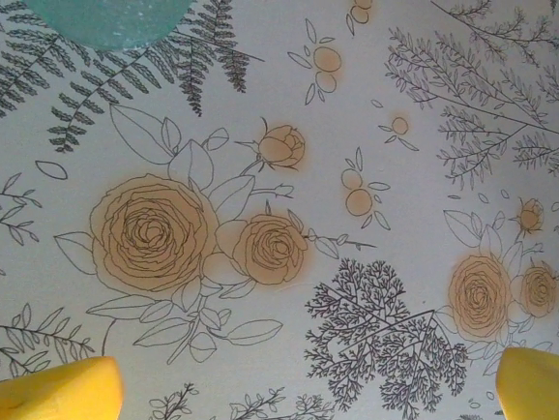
- Give the lateral move that would center the gripper on the pale teal plastic cup near (101, 24). (in centimeters)
- 6.0 cm left
- Moving forward 10 cm along where it's aimed, does the hand stay short of the pale teal plastic cup near (101, 24)? Return a boolean.
- false
